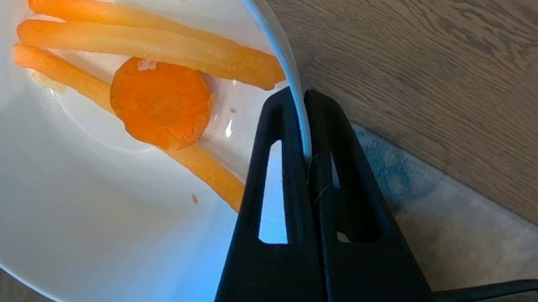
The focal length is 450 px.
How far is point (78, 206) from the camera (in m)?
0.153
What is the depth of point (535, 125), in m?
0.742
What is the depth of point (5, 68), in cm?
14.4
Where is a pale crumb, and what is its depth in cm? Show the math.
Position in the image: (44, 81)
Opposite edges: (31, 75), (64, 91)
Size in the image = √((64 - 31)² + (91 - 75)²) = 37 px
Physical size ≈ 1.2 cm
Depth = focal length × physical size / size in the image = 450 × 1.2 / 37 = 14.6 cm
